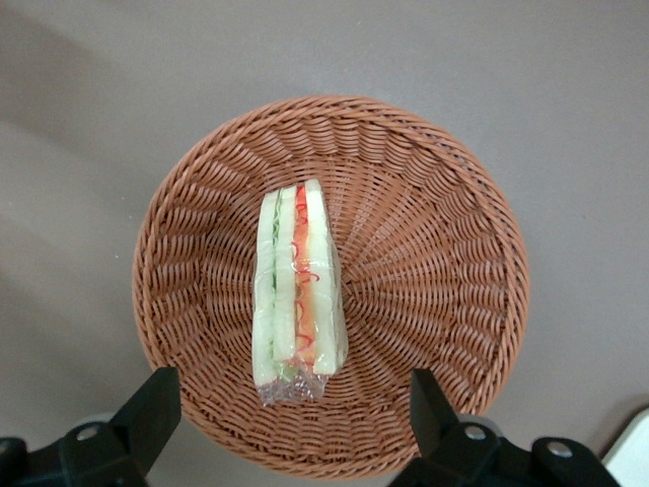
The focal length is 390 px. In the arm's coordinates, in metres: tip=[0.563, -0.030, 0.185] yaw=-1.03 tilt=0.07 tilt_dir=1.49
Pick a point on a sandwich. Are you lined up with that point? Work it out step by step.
Sandwich: pixel (296, 290)
Going straight down, the gripper lands at: (312, 324)
Offset right in the image ≈ -0.011 m
Offset up in the image ≈ 0.017 m
Image right, in the arm's axes = (cos(yaw), sin(yaw)) = (cos(-1.03), sin(-1.03)) = (0.515, -0.857)
Image up, in the arm's axes = (-sin(yaw), cos(yaw)) = (0.857, 0.515)
Move = offset right × image right + offset up × image up = -0.011 × (0.515, -0.857) + 0.017 × (0.857, 0.515) = (0.009, 0.018) m
Target = tip + move = (0.563, -0.030) + (0.009, 0.018) = (0.572, -0.012) m
Length of the move = √(0.009² + 0.018²) = 0.02012 m
Lined up (within 0.02 m)? 0.02012 ≥ 0.02, so no
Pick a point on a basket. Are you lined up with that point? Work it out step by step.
Basket: pixel (446, 264)
Going straight down, the gripper lands at: (312, 324)
Offset right in the image ≈ 0.102 m
Offset up in the image ≈ 0.020 m
Image right, in the arm's axes = (cos(yaw), sin(yaw)) = (cos(-1.03), sin(-1.03)) = (0.515, -0.857)
Image up, in the arm's axes = (-sin(yaw), cos(yaw)) = (0.857, 0.515)
Move = offset right × image right + offset up × image up = 0.102 × (0.515, -0.857) + 0.020 × (0.857, 0.515) = (0.070, -0.077) m
Target = tip + move = (0.563, -0.030) + (0.070, -0.077) = (0.633, -0.107) m
Length of the move = √(0.070² + (-0.077)²) = 0.104 m
Lined up (within 0.02 m)? 0.104 ≥ 0.02, so no
